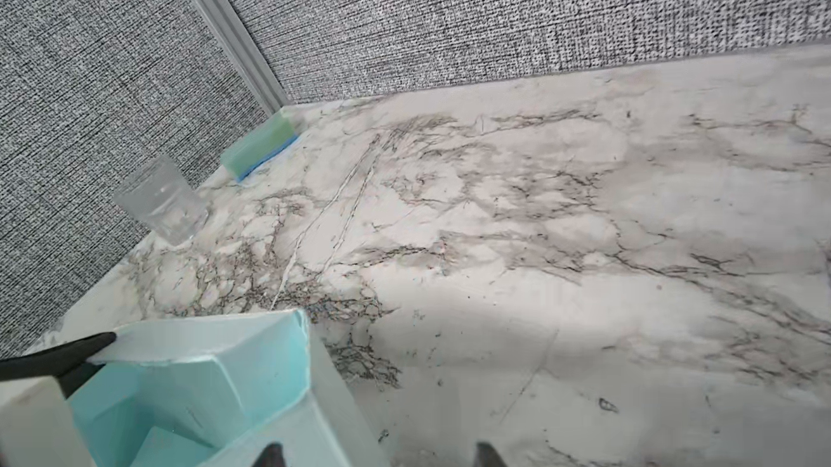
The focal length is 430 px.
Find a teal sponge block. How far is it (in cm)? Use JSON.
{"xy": [260, 142], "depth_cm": 61.6}
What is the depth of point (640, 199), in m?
0.266
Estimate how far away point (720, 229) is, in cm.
22.9
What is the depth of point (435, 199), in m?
0.368
